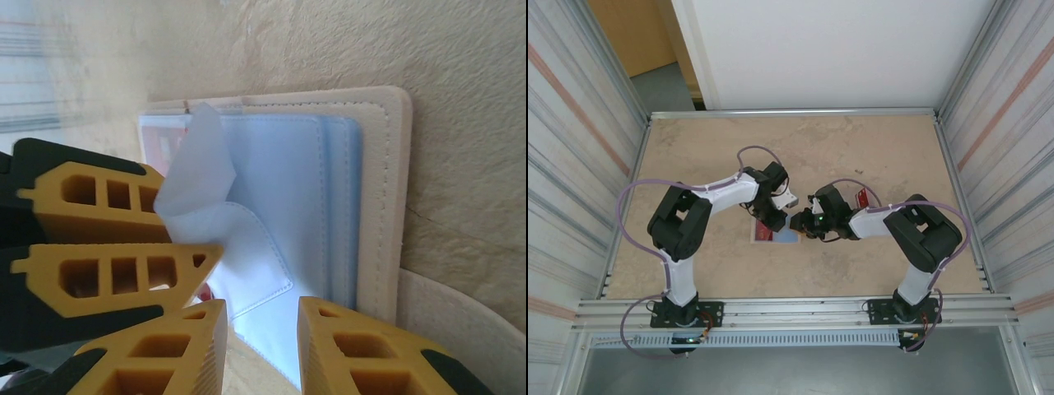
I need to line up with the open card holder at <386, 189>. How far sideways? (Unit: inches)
1.1 to the right
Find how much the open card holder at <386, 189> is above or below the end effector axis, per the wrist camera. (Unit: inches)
1.6 up
